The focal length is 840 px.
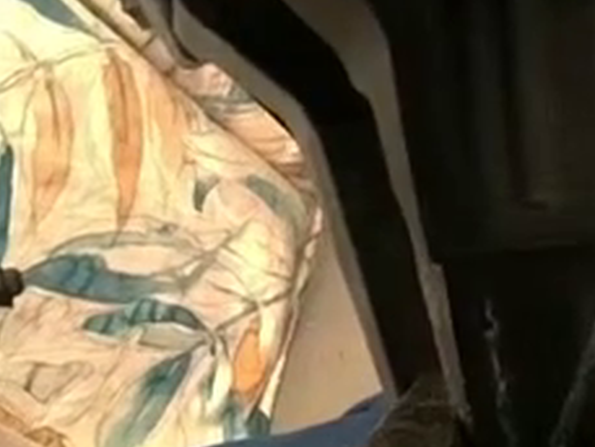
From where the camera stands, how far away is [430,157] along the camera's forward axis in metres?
0.074

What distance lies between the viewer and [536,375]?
0.083 meters

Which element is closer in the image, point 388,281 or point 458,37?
point 458,37

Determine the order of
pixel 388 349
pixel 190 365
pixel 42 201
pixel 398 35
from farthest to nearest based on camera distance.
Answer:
pixel 190 365 → pixel 42 201 → pixel 388 349 → pixel 398 35

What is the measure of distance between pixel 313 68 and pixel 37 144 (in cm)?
179.2

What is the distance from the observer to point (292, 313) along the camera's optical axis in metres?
2.082

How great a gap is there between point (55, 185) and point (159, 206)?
0.709 ft

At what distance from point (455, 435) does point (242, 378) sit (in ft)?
6.450

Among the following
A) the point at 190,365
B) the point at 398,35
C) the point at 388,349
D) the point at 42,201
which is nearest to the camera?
the point at 398,35

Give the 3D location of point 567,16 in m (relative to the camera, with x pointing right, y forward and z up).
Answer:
(0.024, 0.073, 0.019)

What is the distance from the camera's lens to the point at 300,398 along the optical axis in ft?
6.365

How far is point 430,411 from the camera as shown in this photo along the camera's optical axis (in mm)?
87

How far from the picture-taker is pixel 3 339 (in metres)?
1.809

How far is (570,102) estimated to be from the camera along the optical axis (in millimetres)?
75

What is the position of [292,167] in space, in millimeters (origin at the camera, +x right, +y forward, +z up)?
(-4, 2086, 134)

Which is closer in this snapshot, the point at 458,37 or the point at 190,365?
the point at 458,37

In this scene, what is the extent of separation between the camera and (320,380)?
1.899m

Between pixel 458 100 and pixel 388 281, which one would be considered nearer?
pixel 458 100

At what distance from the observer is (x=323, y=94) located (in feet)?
0.380

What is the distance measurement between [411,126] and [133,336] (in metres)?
1.898

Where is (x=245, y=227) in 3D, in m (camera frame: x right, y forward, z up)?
(-0.112, 2.035, -0.010)

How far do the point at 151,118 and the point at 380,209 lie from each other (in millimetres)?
1859
